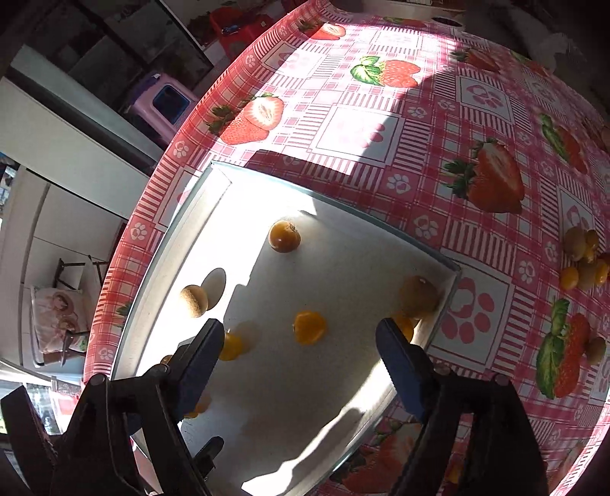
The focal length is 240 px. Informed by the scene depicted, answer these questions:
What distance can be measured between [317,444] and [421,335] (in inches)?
4.29

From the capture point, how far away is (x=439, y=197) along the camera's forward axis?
15.3cm

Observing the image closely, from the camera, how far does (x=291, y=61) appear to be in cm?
23.8

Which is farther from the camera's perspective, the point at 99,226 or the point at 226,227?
the point at 99,226

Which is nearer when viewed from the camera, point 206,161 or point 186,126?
point 186,126

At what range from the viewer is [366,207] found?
0.170 m

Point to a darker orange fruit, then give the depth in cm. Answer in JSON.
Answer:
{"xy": [284, 236], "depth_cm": 16.1}

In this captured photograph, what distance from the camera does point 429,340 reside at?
105 mm

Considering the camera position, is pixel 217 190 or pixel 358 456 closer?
pixel 358 456

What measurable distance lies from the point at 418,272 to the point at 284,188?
108 mm

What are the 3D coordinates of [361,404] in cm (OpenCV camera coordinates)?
(4.3, 9.8, 13.4)

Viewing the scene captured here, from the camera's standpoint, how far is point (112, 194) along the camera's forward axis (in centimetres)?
92.7

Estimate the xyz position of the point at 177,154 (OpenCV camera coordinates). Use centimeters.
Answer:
(-12.5, -10.8, 19.9)

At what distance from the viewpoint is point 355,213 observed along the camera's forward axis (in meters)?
0.138

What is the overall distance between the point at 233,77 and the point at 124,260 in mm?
237

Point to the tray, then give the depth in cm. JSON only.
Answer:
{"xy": [198, 198], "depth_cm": 19.1}

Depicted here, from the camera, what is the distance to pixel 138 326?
18.7 centimetres

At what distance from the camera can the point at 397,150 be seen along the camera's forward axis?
0.569 ft

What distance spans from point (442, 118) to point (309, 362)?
0.811 ft
